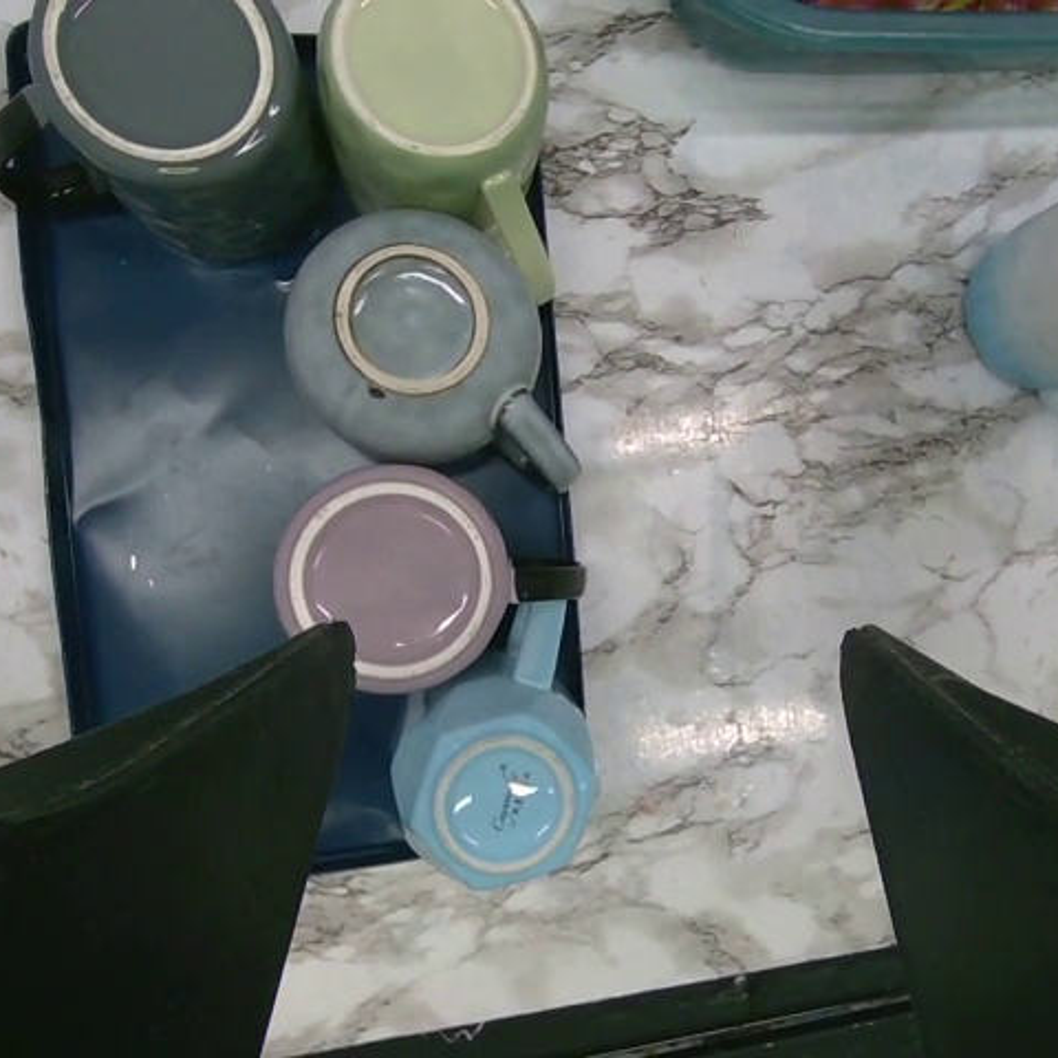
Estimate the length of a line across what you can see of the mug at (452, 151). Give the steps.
True size ≈ 7.4 cm
Edge pixels: (338, 154), (538, 149)
Size in the image = √((538 − 338)² + (154 − 149)²) = 200 px
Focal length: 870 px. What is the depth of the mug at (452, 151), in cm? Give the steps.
Distance = focal length × true size ÷ size in the image = 870 × 7.4 ÷ 200 = 32.2 cm
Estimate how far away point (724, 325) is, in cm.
42.1
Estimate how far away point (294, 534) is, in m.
0.302
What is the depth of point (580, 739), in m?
0.315
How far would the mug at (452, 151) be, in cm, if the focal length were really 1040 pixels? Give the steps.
Distance = focal length × true size ÷ size in the image = 1040 × 7.4 ÷ 200 = 38.5 cm
